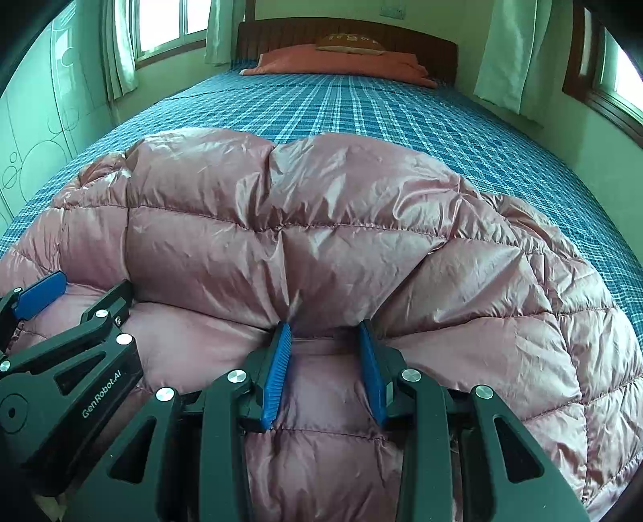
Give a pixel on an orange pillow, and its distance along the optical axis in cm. 341,64, 90.6 cm
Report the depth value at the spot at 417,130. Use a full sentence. The distance from the camera to the spot at 417,130 is 35.1 cm.
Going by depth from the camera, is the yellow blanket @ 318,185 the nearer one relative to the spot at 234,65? I don't see any yellow blanket in this image.
